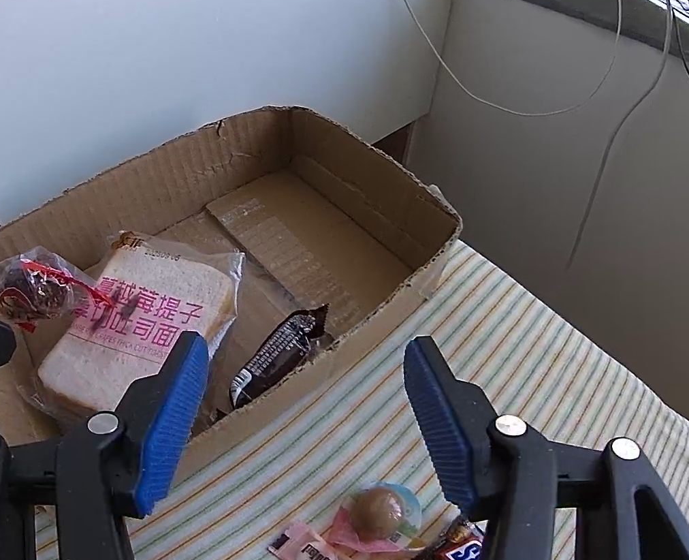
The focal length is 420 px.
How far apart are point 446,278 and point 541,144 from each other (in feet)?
1.224

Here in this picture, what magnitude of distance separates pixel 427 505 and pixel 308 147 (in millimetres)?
253

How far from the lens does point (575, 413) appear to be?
0.743ft

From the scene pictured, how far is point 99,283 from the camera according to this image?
198mm

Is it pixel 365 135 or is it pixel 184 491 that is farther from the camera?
pixel 365 135

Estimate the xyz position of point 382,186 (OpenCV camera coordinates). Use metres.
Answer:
(0.025, -0.060, 0.265)

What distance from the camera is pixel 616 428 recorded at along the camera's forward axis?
0.219 metres

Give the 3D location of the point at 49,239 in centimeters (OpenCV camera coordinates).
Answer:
(-18.3, -2.1, 21.4)

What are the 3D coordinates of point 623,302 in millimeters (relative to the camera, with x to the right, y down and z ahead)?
(432, 46, 544)

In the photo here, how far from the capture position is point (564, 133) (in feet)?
1.612

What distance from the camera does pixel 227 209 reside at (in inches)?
11.35

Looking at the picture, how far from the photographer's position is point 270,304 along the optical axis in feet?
0.822

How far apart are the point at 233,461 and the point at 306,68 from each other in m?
0.365

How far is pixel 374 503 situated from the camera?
0.178 m

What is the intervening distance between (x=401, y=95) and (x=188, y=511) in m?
0.561

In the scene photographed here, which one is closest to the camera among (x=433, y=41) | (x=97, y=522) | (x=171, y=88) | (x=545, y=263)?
(x=97, y=522)

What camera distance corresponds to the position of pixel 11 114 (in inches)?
7.72

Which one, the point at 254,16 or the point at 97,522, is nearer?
the point at 97,522

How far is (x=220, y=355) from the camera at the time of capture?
0.747 ft

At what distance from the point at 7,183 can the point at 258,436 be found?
24.5 centimetres

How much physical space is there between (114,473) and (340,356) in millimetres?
138

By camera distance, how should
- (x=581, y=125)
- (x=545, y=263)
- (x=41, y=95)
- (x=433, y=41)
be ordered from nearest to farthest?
(x=41, y=95) → (x=581, y=125) → (x=433, y=41) → (x=545, y=263)

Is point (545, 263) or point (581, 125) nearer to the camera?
point (581, 125)
